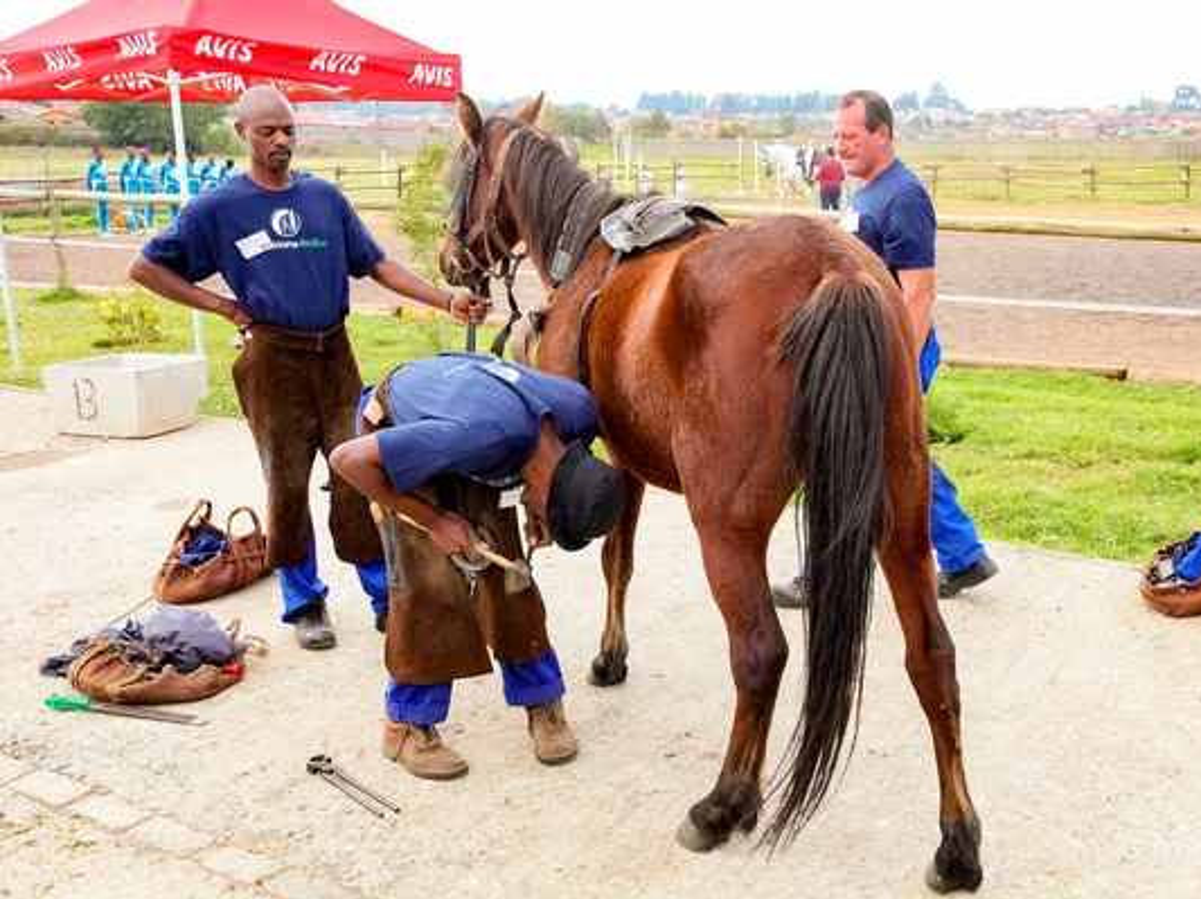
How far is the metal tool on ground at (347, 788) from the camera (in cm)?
357.0
